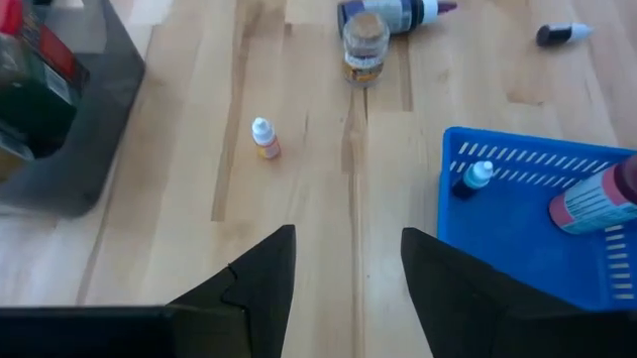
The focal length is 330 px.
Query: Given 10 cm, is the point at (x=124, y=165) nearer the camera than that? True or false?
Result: false
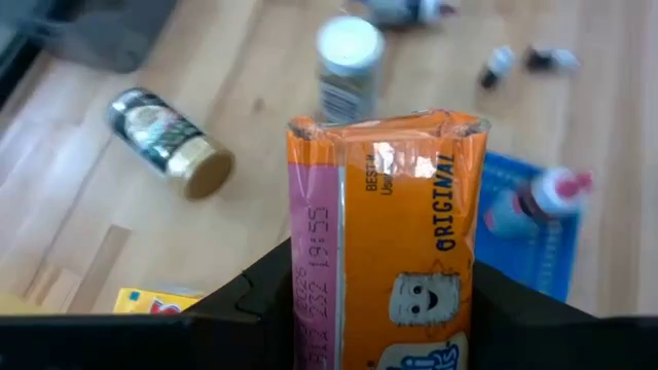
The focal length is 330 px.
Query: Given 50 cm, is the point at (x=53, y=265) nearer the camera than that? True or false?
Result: true
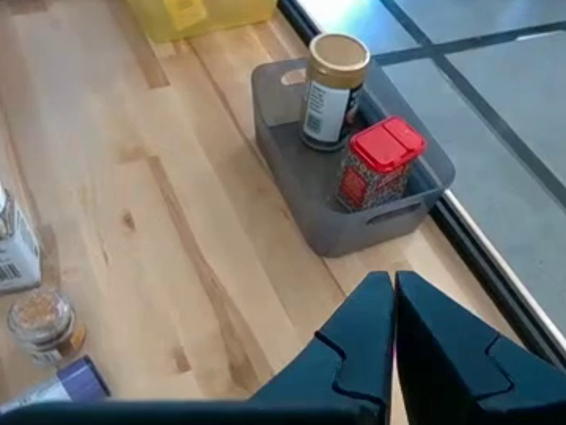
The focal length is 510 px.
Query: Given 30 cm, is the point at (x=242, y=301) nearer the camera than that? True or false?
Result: false
